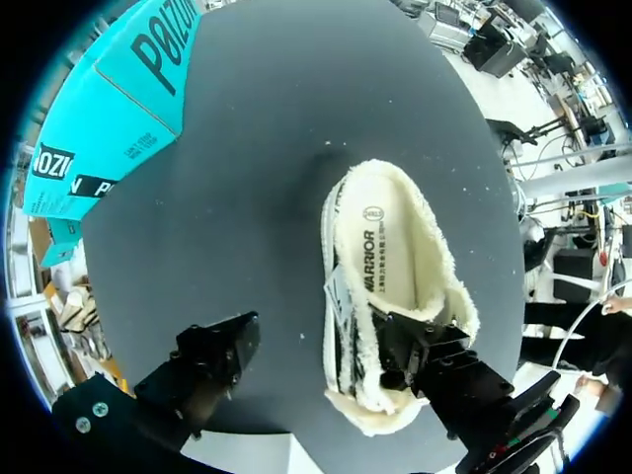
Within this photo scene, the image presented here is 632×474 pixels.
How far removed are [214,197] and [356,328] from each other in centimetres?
17.4

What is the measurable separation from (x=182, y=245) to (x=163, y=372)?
172 millimetres

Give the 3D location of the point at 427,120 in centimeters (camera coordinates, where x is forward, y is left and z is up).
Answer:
(19.3, -12.5, 14.4)

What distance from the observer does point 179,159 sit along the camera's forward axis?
182 mm

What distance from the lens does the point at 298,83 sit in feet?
0.61

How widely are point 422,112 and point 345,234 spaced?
0.19 meters

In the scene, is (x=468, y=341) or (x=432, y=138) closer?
(x=468, y=341)

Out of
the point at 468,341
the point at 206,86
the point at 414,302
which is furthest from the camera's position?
the point at 206,86

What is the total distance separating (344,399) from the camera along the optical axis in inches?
5.19

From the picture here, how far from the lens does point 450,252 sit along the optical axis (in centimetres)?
19.5

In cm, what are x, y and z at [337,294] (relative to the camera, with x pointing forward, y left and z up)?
(13.2, -1.0, -3.3)

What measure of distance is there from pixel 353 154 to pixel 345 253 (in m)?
0.11

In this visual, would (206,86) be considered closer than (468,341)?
No

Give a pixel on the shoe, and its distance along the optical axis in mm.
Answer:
[390,286], 164 mm

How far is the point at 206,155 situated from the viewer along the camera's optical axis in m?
0.18

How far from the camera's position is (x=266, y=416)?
0.19 meters

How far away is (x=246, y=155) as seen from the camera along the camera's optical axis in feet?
0.61

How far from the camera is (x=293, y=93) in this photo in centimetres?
18.6

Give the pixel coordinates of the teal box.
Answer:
[110,110]
